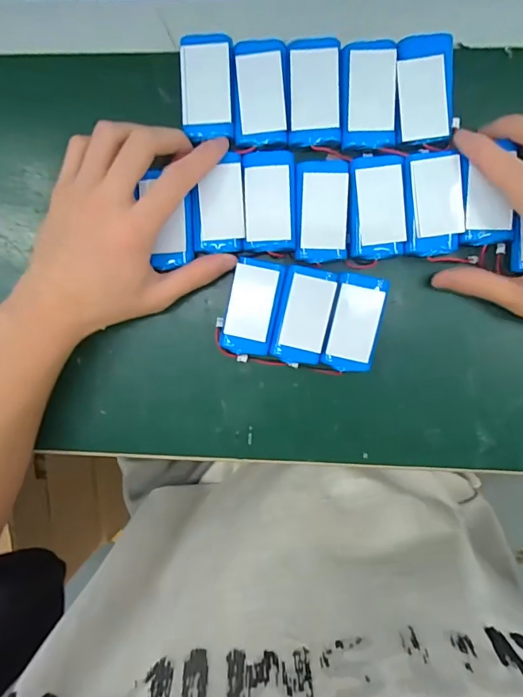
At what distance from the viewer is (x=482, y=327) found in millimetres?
319

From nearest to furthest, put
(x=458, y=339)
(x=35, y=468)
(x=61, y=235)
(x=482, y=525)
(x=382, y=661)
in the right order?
(x=382, y=661) → (x=61, y=235) → (x=458, y=339) → (x=482, y=525) → (x=35, y=468)

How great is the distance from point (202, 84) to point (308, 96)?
73 mm

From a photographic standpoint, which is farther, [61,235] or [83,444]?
[83,444]

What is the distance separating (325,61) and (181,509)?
14.70 inches

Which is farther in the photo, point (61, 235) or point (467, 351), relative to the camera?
point (467, 351)

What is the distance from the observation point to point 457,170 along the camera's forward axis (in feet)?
0.983

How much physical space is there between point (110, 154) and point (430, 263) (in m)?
0.226

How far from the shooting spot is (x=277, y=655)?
0.224 meters

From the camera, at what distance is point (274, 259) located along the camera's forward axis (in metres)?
0.317

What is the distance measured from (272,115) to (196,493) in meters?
0.340

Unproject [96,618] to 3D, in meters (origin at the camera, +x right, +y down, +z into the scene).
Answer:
(-0.107, 0.174, 0.288)

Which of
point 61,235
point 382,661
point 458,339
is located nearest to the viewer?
point 382,661

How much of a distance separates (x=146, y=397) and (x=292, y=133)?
0.726 ft

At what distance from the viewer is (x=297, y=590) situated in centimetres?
26.4

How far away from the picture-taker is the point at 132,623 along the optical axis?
28.7 centimetres

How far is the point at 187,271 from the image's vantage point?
314 mm

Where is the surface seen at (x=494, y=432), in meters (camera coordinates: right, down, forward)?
(0.174, 0.063, 0.335)

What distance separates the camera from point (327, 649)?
0.742 ft

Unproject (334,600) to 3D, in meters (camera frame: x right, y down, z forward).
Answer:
(0.041, 0.143, 0.254)

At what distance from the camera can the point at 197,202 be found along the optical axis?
31.5cm

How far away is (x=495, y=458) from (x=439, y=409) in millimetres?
57
